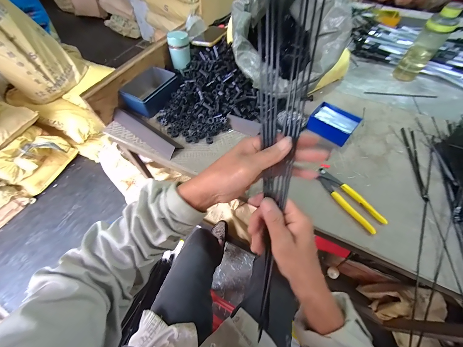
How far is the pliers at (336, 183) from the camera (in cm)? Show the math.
Edge pixels: (321, 166), (384, 224)
Physical size across the view: about 18.0 cm
Size in the image = sqrt((384 - 321)^2 + (224 - 166)^2) = 86 px
Focal length: about 200 px
Depth = focal length * physical size / size in the image = 200 * 18.0 / 86 = 41.9 cm
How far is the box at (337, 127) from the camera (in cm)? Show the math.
Edge pixels: (312, 112), (352, 133)
Physical size across the view: about 11.7 cm
Size in the image = sqrt((352 - 312)^2 + (133 - 112)^2) = 45 px
Depth = focal length * physical size / size in the image = 200 * 11.7 / 45 = 52.0 cm
